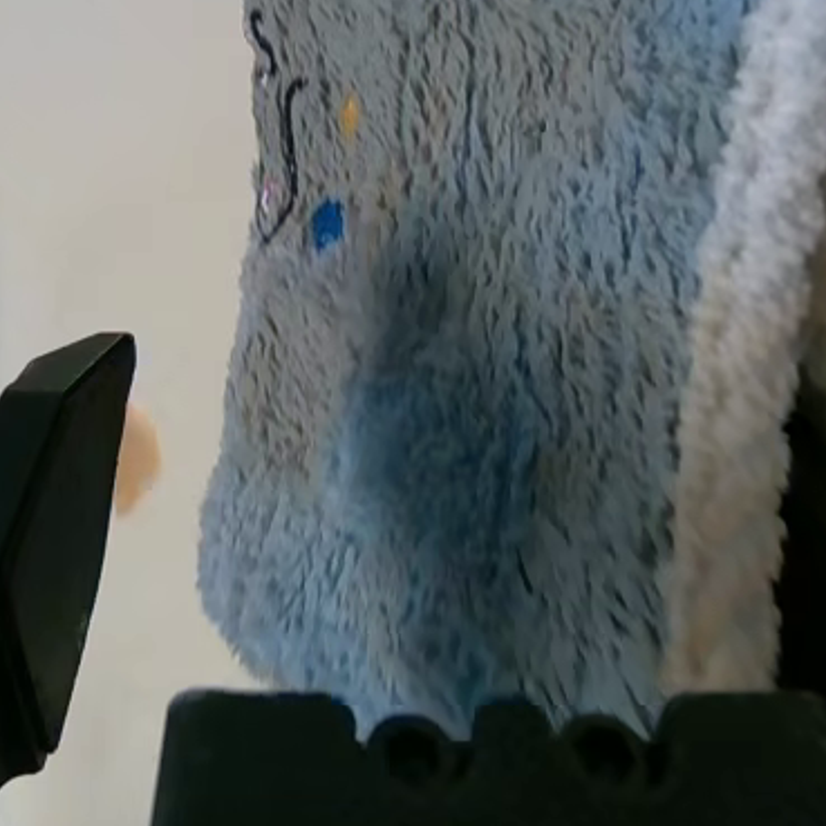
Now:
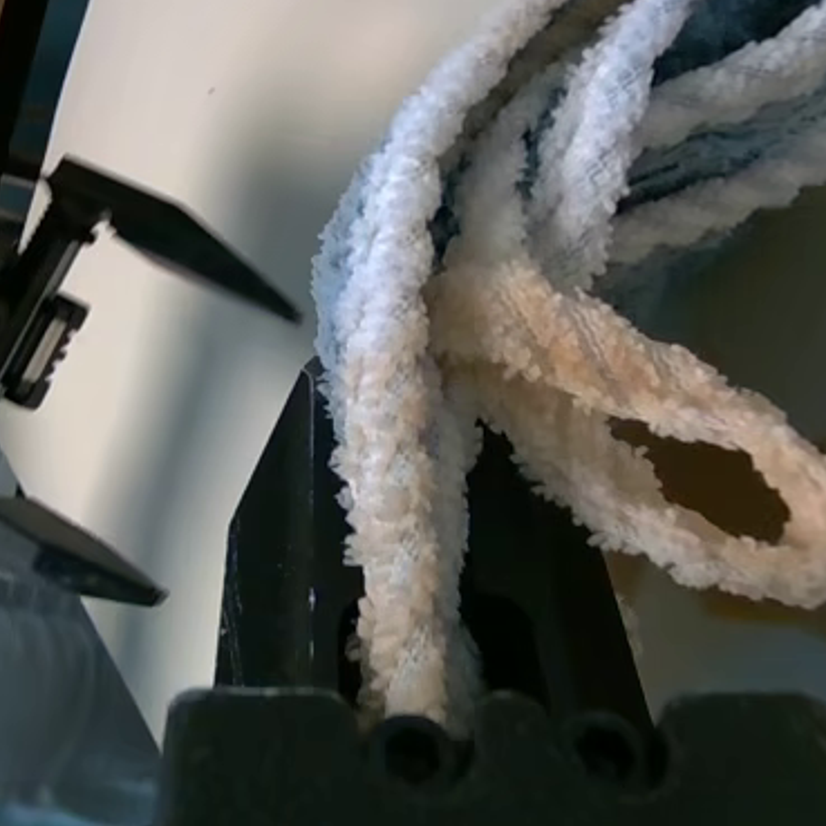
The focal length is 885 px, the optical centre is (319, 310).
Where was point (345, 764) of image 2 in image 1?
on the gripper
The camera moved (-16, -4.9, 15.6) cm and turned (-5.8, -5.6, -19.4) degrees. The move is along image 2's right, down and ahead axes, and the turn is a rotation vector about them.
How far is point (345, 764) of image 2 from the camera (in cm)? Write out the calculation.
In image 1: it moves with the camera, so can't triangulate
Estimated depth ≈ 5.6 cm
